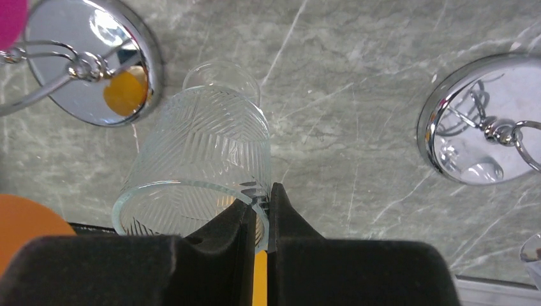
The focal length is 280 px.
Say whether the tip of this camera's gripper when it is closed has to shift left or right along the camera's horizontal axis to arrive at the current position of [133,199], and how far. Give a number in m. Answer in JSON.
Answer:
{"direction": "left", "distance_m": 0.060}

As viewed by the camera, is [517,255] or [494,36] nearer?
[494,36]

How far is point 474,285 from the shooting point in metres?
0.420

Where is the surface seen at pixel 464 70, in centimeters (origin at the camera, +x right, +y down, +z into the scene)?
(19.0, -8.2, 27.5)

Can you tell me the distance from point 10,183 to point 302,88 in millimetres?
456

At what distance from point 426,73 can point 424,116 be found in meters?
0.046

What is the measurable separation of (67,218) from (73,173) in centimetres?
9.6

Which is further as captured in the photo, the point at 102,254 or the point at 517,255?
the point at 517,255

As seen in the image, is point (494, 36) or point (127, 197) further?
point (494, 36)

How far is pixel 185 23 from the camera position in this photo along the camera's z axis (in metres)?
0.285

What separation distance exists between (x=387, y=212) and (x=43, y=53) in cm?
44.8

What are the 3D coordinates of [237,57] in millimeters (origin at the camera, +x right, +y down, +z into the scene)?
(-41, -101, 297)

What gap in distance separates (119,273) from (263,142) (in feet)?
0.391

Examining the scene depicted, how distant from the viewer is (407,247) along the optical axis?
32 mm

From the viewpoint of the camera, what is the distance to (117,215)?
0.123 m

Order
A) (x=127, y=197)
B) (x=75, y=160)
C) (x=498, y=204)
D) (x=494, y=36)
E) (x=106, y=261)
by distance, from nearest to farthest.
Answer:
(x=106, y=261), (x=127, y=197), (x=494, y=36), (x=498, y=204), (x=75, y=160)

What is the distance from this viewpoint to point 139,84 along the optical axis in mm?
303

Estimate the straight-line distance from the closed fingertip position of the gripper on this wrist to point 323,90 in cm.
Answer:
18.7

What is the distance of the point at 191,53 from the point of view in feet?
0.983

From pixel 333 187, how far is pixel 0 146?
463 millimetres

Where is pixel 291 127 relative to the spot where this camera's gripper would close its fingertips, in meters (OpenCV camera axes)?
(0.024, -0.047, 0.179)

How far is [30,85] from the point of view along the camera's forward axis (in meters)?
0.335

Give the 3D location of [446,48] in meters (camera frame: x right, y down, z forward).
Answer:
(0.170, -0.103, 0.274)

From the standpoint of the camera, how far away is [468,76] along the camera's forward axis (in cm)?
27.0

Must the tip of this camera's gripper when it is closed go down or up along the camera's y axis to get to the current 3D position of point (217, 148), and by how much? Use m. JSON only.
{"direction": "up", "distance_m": 0.020}

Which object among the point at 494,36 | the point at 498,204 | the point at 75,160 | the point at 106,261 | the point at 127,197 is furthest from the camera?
the point at 75,160

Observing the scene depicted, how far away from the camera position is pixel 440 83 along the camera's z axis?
0.947 feet
